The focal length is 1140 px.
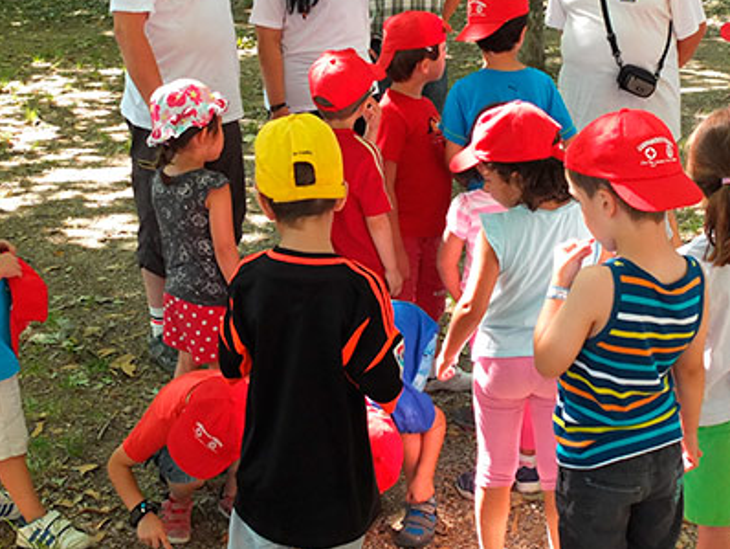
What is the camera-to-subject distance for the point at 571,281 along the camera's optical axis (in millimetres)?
2633

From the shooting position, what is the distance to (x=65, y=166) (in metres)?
8.32

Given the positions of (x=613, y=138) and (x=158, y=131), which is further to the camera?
(x=158, y=131)

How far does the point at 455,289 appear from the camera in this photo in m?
3.58

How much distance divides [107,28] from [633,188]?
1365 cm

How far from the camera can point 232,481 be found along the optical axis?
379 cm

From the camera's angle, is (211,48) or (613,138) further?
(211,48)

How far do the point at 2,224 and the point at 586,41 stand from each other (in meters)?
4.00

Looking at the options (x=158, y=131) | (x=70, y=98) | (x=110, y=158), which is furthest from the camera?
(x=70, y=98)

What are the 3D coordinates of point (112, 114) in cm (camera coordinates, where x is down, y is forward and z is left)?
(-140, 995, 220)

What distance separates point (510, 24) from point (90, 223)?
371 cm

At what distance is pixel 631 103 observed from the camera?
4.48 m

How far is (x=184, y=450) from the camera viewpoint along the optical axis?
3485 millimetres

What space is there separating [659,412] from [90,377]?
9.69 feet

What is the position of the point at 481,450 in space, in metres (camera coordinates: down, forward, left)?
(0.51, 3.36, -0.34)

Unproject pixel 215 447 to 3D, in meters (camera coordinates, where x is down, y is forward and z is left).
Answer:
(0.51, 3.48, 0.45)

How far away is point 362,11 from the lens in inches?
186

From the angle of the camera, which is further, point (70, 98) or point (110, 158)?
point (70, 98)

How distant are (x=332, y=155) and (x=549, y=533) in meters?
1.48

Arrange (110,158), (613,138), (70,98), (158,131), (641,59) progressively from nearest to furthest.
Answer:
1. (613,138)
2. (158,131)
3. (641,59)
4. (110,158)
5. (70,98)

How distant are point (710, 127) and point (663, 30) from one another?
5.35 feet

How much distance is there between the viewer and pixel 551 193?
3179mm

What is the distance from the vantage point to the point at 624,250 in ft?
8.40
